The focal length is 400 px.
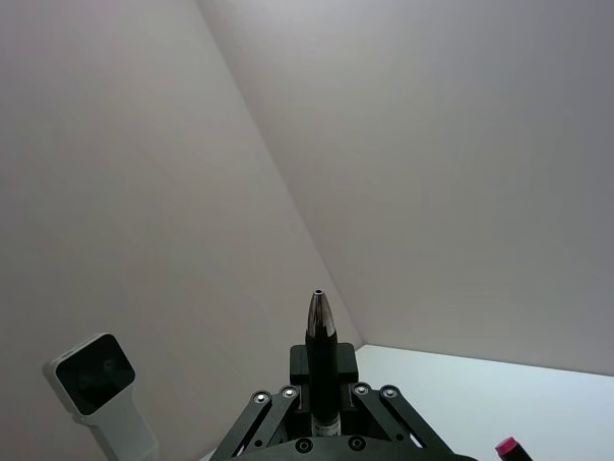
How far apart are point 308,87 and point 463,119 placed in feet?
1.005

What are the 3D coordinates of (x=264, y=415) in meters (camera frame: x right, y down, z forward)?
(-0.013, 0.058, 0.125)

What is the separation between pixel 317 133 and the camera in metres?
0.740

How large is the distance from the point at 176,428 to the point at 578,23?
817 mm

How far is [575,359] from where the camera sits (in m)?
0.494

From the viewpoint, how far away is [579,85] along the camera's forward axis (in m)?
0.372

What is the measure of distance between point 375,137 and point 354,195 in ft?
0.451

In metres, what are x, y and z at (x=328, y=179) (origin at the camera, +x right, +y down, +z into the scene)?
(0.042, -0.098, 0.775)

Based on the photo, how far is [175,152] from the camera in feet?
2.591

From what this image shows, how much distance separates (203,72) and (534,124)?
25.97 inches

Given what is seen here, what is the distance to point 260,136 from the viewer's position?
35.14 inches

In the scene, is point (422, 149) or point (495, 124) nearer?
point (495, 124)

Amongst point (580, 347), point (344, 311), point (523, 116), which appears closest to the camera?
point (523, 116)

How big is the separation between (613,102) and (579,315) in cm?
24.9

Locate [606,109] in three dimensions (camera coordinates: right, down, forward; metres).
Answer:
(0.275, -0.111, 0.362)

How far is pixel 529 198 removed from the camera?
460 millimetres

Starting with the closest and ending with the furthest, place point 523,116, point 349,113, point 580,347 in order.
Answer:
point 523,116, point 580,347, point 349,113

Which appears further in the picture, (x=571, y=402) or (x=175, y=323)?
(x=175, y=323)

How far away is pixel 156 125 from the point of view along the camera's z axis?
77.6 cm

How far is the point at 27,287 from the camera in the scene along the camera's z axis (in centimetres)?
63.8

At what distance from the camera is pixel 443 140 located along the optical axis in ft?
1.719

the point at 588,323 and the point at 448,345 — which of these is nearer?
the point at 588,323

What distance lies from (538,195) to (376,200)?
278 mm
